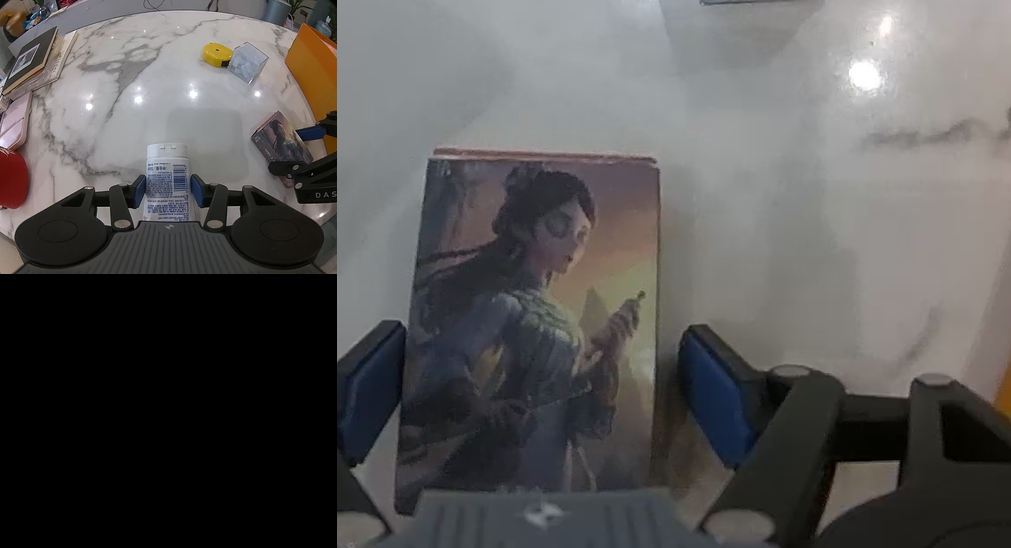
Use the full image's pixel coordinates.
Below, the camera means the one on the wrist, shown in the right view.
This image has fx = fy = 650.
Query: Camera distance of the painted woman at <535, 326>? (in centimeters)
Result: 13 cm.
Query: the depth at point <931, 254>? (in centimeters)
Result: 19 cm.
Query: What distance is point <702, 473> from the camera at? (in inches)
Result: 6 in.
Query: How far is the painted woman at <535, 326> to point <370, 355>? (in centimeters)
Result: 3 cm.
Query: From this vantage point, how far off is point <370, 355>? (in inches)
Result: 4 in.
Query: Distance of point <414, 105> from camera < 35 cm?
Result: Yep.
